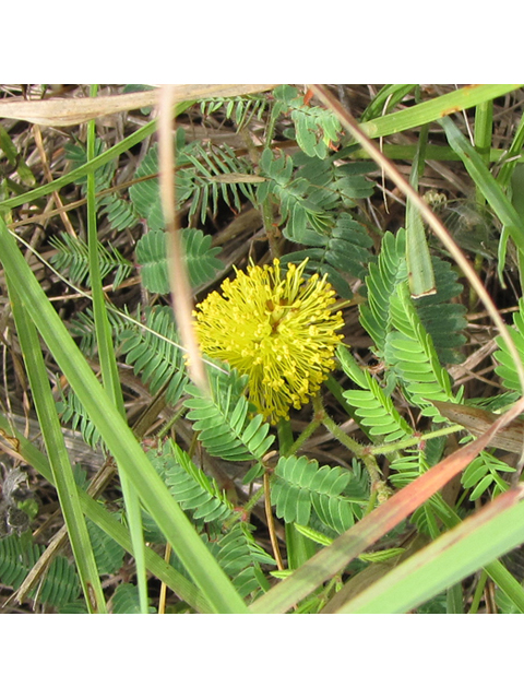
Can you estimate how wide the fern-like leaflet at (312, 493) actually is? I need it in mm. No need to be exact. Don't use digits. ten millimetres
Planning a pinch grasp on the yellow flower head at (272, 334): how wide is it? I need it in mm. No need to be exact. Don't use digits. twenty-five millimetres
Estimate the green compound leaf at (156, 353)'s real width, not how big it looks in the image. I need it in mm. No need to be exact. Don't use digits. ten millimetres
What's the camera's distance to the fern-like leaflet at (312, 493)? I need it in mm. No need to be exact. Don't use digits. one hundred fifty-one millimetres
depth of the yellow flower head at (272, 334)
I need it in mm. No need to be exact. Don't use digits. one hundred fifty-six millimetres
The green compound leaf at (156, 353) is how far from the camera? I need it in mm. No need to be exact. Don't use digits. one hundred sixty-eight millimetres
